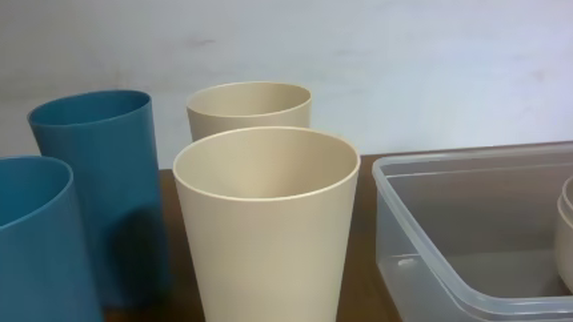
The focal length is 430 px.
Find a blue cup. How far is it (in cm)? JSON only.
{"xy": [93, 127], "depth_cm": 28.2}
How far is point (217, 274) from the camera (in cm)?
20.7
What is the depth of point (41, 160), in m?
0.231
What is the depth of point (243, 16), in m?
0.533
